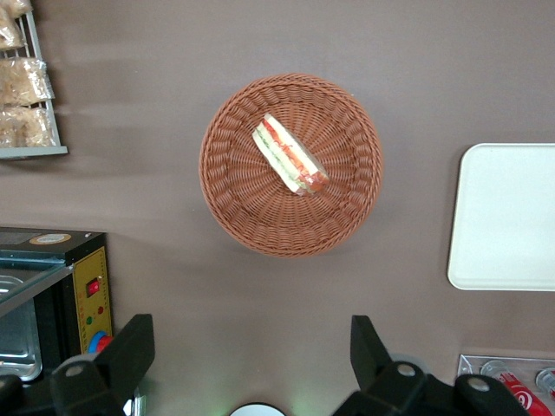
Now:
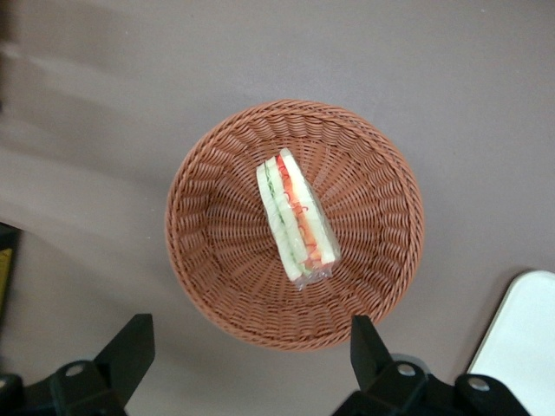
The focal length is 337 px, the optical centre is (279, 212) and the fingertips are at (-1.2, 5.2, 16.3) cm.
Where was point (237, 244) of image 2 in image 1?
[255, 193]
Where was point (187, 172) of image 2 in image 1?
[207, 151]
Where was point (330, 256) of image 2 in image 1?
[315, 169]
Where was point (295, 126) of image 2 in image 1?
[269, 97]
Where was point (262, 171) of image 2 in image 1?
[256, 134]
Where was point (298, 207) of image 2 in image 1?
[286, 147]
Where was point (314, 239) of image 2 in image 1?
[301, 162]
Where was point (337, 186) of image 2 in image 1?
[312, 129]
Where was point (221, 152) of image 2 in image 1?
[225, 130]
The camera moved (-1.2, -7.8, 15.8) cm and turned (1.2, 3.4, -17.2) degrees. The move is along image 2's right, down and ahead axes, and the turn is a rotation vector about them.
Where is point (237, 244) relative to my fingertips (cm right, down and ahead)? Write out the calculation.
Match in image 1: (255, 193)
Lens distortion: small
Without the rotation = (255, 193) rotated by (-1.2, -3.4, 17.2) degrees = (241, 191)
Disparity in y = 191 - 244 = -53 px
Pixels from centre = 191 - 212 = -21 px
Depth = (focal length × move down - pixels from centre × move ahead) / disparity = (337 × (-7.8) - (-21) × 15.8) / (-53) = (-2628.6 - (-331.8)) / (-53) = -2296.8 / (-53) = 43.3 cm
Right of the camera = (x - centre x) × depth / focal length = (237 - 279) × 43.3 / 337 = -5.4 cm
Down from the camera = (y - centre y) × depth / focal length = (244 - 212) × 43.3 / 337 = 4.1 cm
From the fingertips = (right, down, depth) - fingertips = (-5.4, 4.1, 43.3) - (-1.2, 5.2, 16.3) = (-4.2, -1.1, 27.0) cm
Between the fingers? no
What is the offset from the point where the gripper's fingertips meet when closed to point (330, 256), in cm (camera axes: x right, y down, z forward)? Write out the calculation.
Match in image 1: (315, 169)
Lens distortion: small
Without the rotation = (315, 169) rotated by (-1.2, -3.4, 17.2) degrees = (305, 186)
Disparity in y = 186 - 256 = -70 px
Pixels from centre = 186 - 212 = -26 px
Depth = (focal length × move down - pixels from centre × move ahead) / disparity = (337 × (-7.8) - (-26) × 15.8) / (-70) = (-2628.6 - (-410.8)) / (-70) = -2217.8 / (-70) = 31.7 cm
Right of the camera = (x - centre x) × depth / focal length = (330 - 279) × 31.7 / 337 = 4.8 cm
Down from the camera = (y - centre y) × depth / focal length = (256 - 212) × 31.7 / 337 = 4.1 cm
From the fingertips = (right, down, depth) - fingertips = (4.8, 4.1, 31.7) - (-1.2, 5.2, 16.3) = (6.0, -1.1, 15.4) cm
Between the fingers? no
